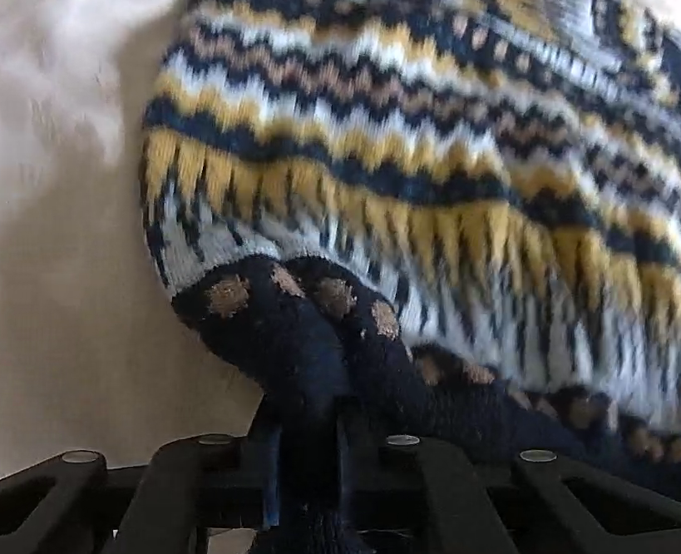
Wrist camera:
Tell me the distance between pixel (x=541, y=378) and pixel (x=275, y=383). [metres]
roughly 0.132 meters
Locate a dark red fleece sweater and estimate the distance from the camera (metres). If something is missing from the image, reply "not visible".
not visible
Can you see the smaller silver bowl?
no
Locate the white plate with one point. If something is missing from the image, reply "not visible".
not visible
